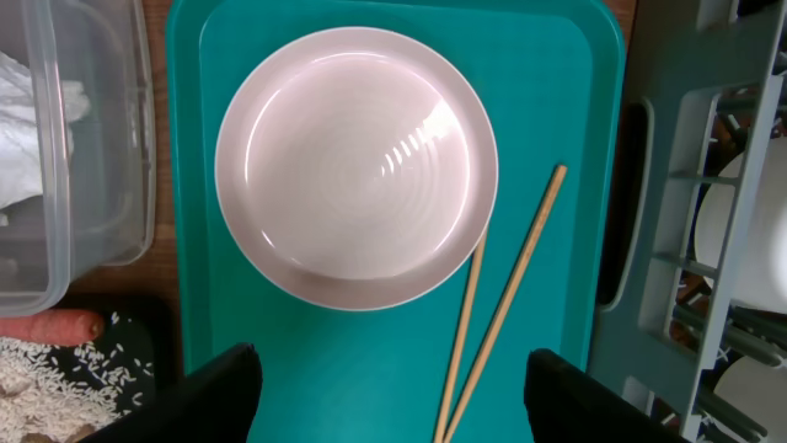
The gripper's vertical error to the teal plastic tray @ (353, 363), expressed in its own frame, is 16.2cm down.
